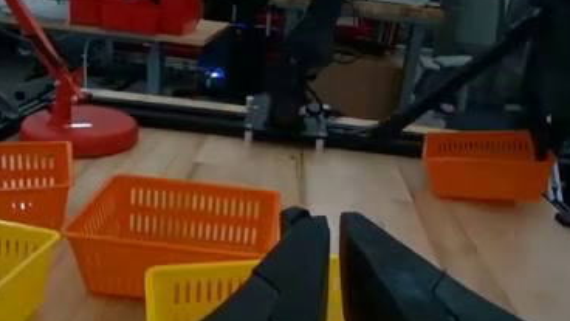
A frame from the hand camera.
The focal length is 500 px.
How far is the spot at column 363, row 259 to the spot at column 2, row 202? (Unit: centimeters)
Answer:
43 centimeters.
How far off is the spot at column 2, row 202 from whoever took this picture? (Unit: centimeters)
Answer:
43 centimeters.
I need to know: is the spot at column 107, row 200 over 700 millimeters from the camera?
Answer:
No.
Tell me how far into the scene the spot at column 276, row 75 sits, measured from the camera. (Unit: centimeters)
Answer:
75 centimeters.
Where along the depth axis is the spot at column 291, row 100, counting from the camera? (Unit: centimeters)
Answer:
75 centimeters.
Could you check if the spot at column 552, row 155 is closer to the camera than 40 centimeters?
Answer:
No.
